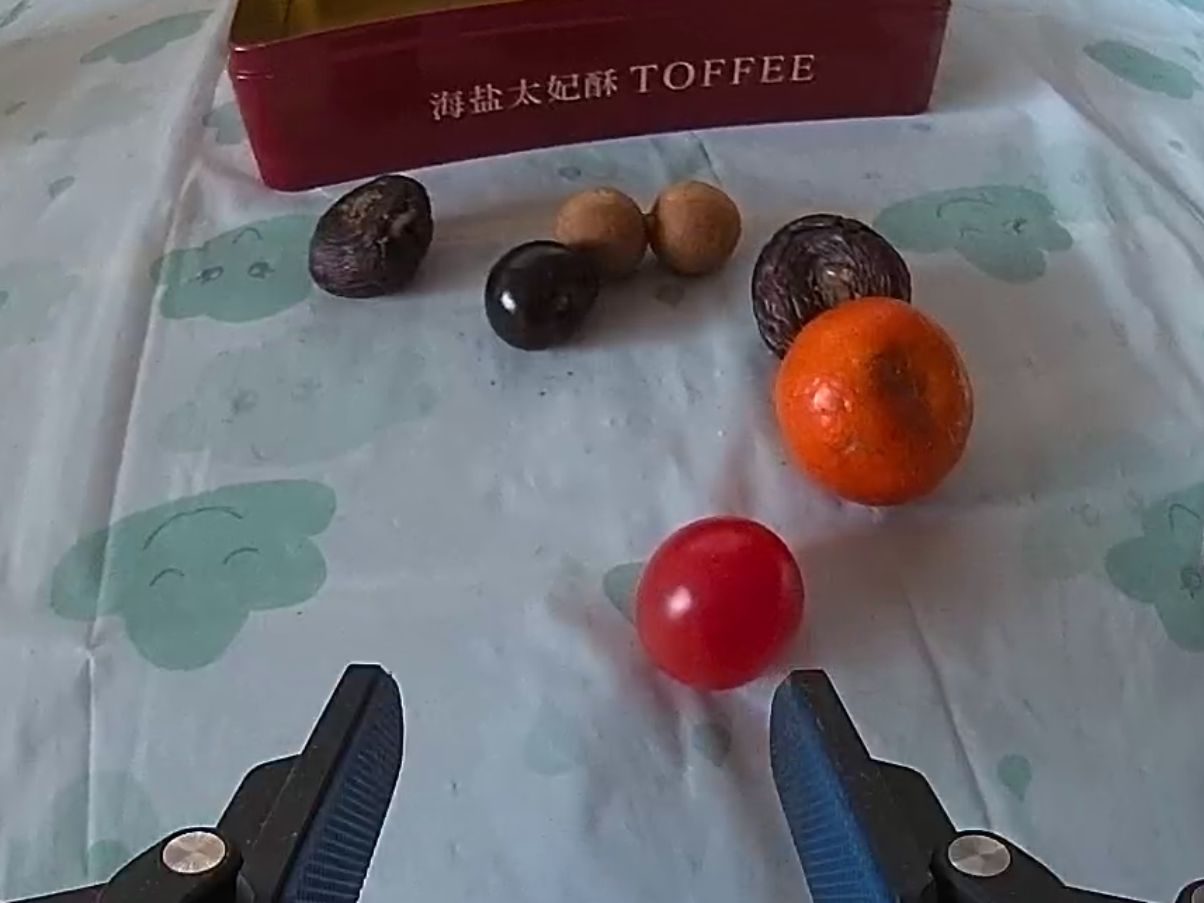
How wide is the small brown fruit near <690, 221> from the gripper's point of view? Report lengths in m. Answer in JSON. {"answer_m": 0.023}
How wide is the black fruit near <542, 291> from the gripper's point of view? Report lengths in m. Answer in JSON. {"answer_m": 0.025}
From the camera, how far is the black fruit near <542, 291>? Report lengths in m. Answer in JSON. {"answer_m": 0.195}
depth of the large orange near <870, 392>
Report lengths in m. Answer in JSON. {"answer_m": 0.155}
